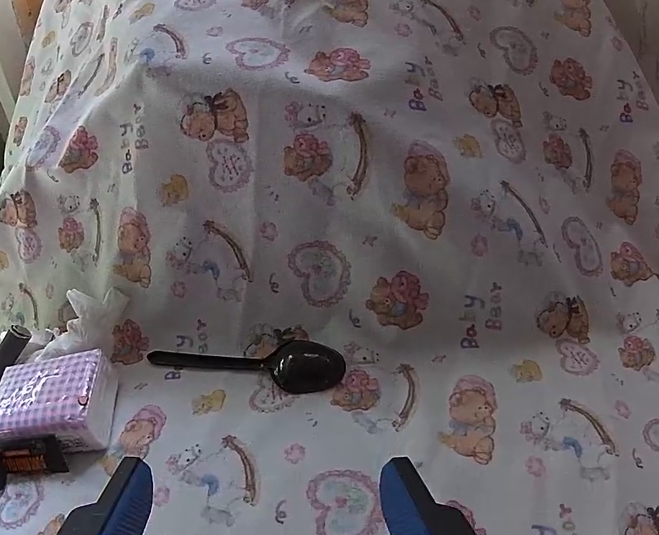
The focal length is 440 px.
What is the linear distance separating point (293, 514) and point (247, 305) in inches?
4.76

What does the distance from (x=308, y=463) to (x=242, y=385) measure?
0.200 ft

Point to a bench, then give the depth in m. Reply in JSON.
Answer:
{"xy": [411, 103], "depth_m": 0.221}

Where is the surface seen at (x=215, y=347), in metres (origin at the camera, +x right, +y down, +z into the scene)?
(-0.065, 0.045, 0.244)

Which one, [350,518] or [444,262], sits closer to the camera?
[350,518]

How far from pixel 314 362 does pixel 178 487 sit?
3.58 inches

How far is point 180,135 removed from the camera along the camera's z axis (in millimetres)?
223

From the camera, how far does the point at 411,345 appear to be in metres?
0.229

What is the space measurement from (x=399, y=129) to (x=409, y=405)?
133 mm

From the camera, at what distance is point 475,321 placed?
0.753ft

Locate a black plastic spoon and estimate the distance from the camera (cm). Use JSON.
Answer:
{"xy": [267, 362], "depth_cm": 22.6}

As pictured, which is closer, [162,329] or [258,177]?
[258,177]

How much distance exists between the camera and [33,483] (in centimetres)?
17.3

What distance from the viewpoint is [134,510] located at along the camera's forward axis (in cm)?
8.3

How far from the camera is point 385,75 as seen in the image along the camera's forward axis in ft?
0.713

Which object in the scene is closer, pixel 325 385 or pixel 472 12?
pixel 325 385

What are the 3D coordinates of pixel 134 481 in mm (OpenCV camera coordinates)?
(-45, 49, 88)

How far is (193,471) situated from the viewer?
179mm

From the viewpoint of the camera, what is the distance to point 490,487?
159mm
